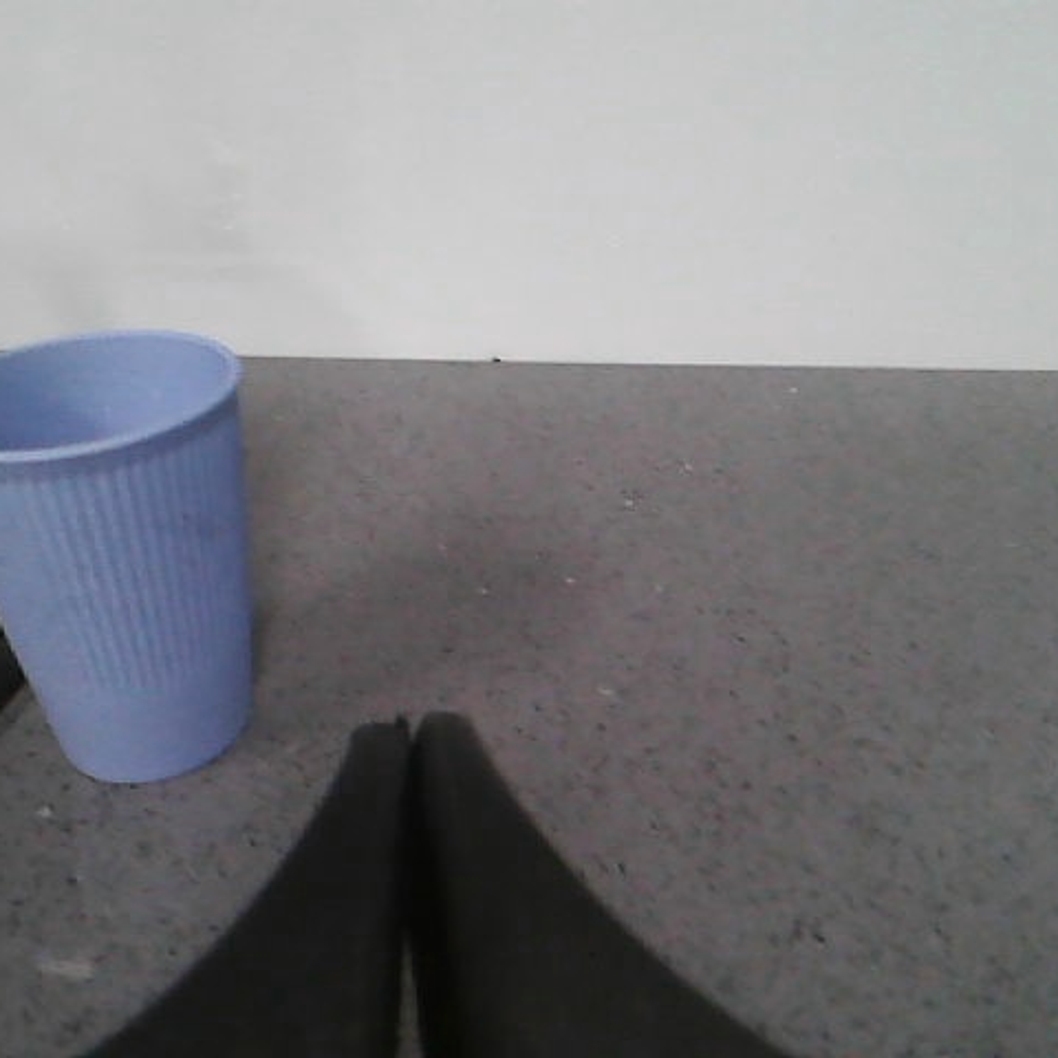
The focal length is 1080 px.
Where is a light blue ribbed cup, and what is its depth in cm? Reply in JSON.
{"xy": [82, 457], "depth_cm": 23.9}
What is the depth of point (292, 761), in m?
0.30
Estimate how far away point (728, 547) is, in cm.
39.0
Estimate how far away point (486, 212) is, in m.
0.54
